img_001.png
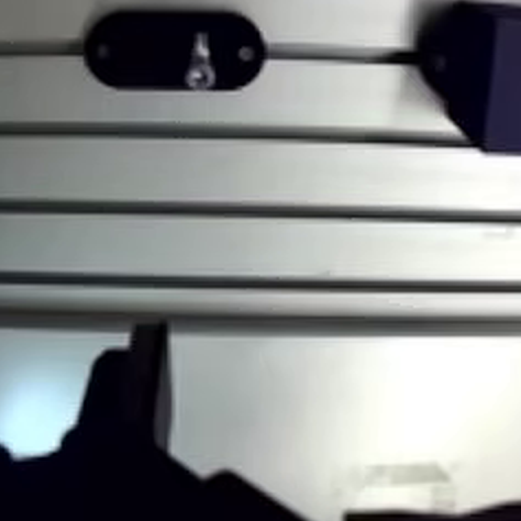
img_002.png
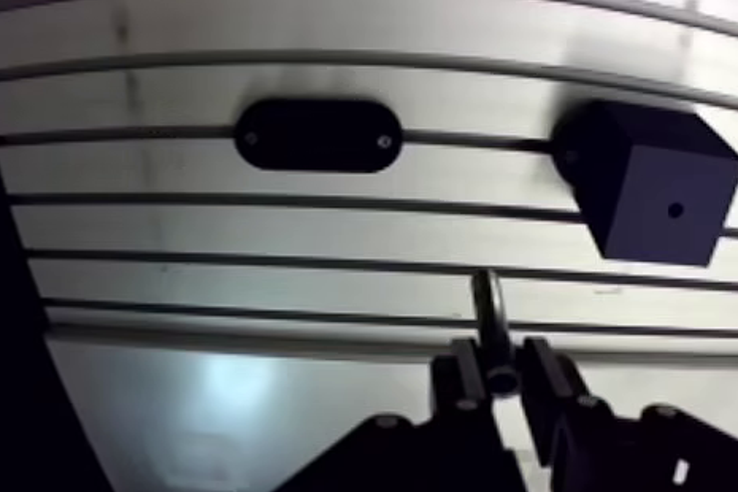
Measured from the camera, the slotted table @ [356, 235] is 41.7 cm away.
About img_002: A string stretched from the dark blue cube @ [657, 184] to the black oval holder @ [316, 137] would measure 19.8 cm.
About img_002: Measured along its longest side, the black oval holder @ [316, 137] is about 10.5 cm.
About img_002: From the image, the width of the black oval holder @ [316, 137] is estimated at 4.4 cm.
